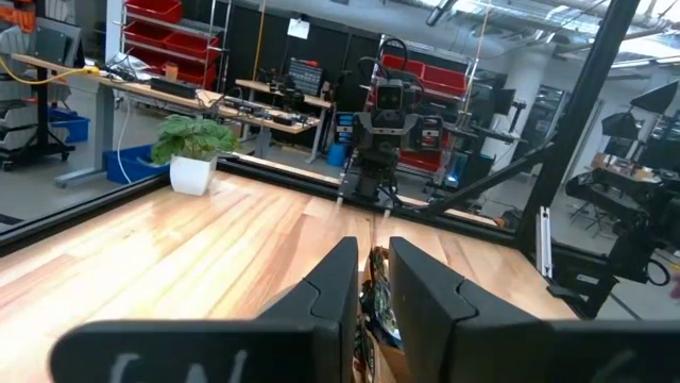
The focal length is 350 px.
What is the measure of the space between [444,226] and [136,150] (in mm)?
2815

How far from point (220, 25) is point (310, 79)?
1.362m

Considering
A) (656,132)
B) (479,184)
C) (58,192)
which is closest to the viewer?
(479,184)

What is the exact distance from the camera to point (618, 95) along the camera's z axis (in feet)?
14.679

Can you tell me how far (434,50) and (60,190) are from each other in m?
4.202

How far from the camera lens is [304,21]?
179.46 inches

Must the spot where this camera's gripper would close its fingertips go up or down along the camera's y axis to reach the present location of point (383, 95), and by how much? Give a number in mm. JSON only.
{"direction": "up", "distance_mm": 190}

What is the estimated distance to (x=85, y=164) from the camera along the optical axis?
277.2 centimetres

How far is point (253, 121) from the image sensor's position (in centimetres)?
199.9

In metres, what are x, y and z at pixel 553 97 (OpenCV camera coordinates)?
(2.695, -1.246, 4.372)

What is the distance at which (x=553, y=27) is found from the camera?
427.7 cm

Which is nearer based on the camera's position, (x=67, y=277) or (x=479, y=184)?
(x=67, y=277)

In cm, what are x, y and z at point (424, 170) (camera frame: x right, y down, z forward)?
(102.4, -29.9, 431.6)

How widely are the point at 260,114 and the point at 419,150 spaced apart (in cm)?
170.0

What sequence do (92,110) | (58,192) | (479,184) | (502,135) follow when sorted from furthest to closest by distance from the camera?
1. (502,135)
2. (92,110)
3. (58,192)
4. (479,184)

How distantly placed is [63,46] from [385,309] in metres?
2.794

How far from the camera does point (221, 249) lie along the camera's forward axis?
469 mm

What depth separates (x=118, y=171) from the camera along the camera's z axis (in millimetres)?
2574

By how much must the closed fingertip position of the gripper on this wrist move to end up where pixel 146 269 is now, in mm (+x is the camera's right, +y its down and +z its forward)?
(-233, 66, 278)

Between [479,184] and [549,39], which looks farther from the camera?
[549,39]

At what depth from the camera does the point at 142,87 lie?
207.8 centimetres

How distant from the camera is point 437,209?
29.79 inches

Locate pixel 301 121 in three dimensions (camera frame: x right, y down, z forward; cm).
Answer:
(-26.3, -46.1, 218.2)

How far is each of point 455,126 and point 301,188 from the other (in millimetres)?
3665

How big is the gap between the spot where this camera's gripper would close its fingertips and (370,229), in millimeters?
564

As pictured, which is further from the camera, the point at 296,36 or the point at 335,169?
the point at 296,36

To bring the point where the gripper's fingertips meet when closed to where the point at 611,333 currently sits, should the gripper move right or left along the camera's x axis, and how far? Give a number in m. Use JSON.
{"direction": "right", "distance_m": 0.017}
